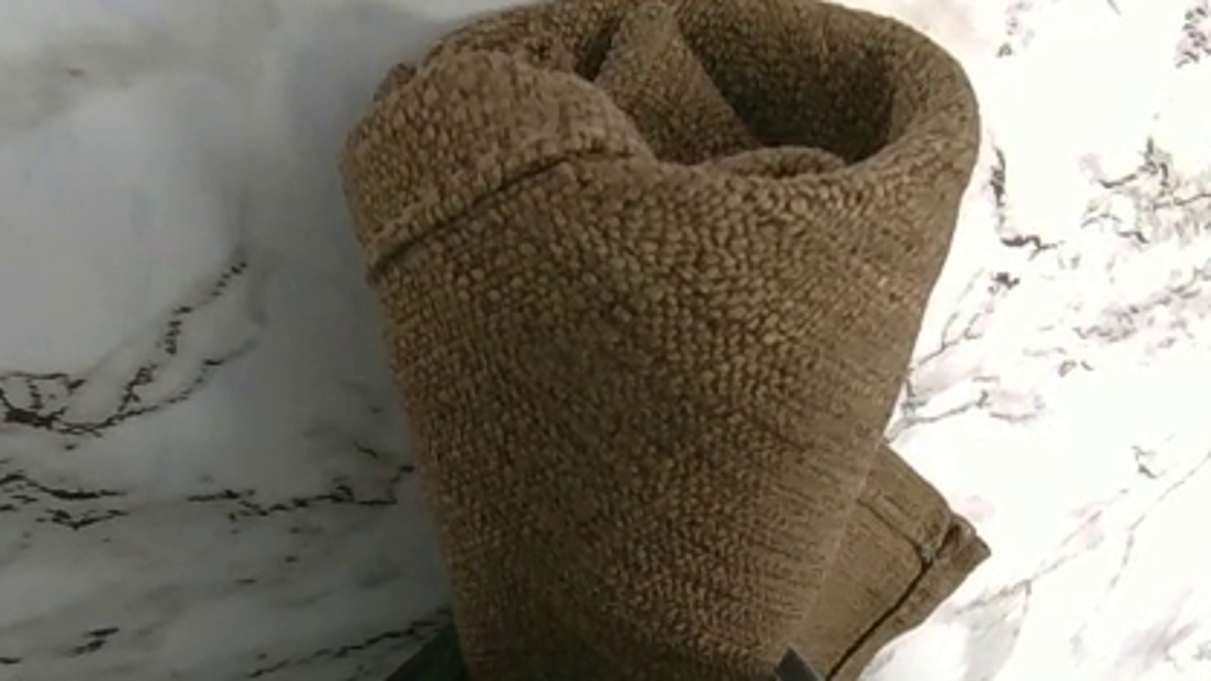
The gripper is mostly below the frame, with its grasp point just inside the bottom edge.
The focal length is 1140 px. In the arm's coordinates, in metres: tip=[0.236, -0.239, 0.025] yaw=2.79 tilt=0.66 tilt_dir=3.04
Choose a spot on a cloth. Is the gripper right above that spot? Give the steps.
Cloth: at (656, 215)
Where the gripper would land: (610, 655)
Gap right in the image ≈ -0.009 m, after correcting for the viewing angle (in raw pixels, the point is right of the landing spot)
Gap up in the image ≈ 0.074 m
Image right, in the arm's axes = (cos(yaw), sin(yaw)) = (cos(2.79), sin(2.79)) = (-0.939, 0.344)
Image up, in the arm's axes = (-sin(yaw), cos(yaw)) = (-0.344, -0.939)
Move = gap right × image right + gap up × image up = -0.009 × (-0.939, 0.344) + 0.074 × (-0.344, -0.939) = (-0.017, -0.073) m
New position = tip + move = (0.236, -0.239) + (-0.017, -0.073) = (0.219, -0.312) m
Distance to move = √((-0.017)² + (-0.073)²) = 0.075 m
Lined up (within 0.02 m)? 0.075 ≥ 0.02, so no
